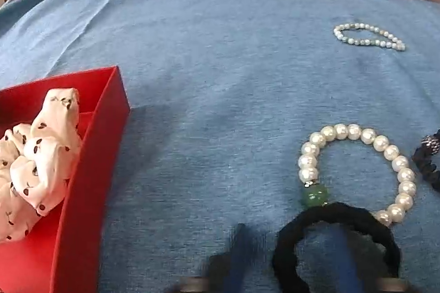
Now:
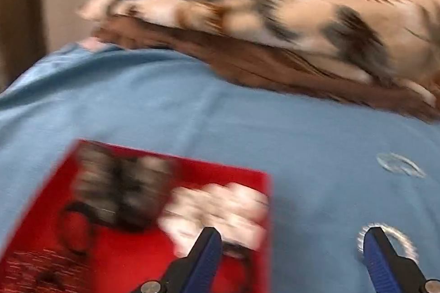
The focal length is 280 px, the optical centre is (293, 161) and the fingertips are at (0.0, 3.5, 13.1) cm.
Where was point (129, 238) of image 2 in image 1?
out of view
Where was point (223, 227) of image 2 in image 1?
[23, 168]
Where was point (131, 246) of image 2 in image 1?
out of view
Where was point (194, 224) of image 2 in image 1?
out of view
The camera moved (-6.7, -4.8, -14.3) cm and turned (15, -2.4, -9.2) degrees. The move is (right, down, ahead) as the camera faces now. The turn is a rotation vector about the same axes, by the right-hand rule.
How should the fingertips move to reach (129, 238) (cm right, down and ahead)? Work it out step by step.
Same point in image 1: out of view, so can't triangulate
Depth by eye ~ 22.1 cm
Right of the camera ~ -15.3 cm
Down from the camera ~ 7.2 cm
From the fingertips = (right, down, depth) - fingertips = (-15.3, 7.2, 22.1) - (0.0, 3.5, 13.1) = (-15.3, 3.7, 9.0) cm
Between the fingers? no
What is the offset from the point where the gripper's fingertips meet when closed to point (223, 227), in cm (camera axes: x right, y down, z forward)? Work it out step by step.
Same point in image 1: (23, 168)
Lens distortion: too large to triangulate
Depth by eye ~ 23.1 cm
Right of the camera ~ -6.0 cm
Down from the camera ~ 5.7 cm
From the fingertips = (right, down, depth) - fingertips = (-6.0, 5.7, 23.1) - (0.0, 3.5, 13.1) = (-6.0, 2.2, 10.0) cm
Between the fingers? no
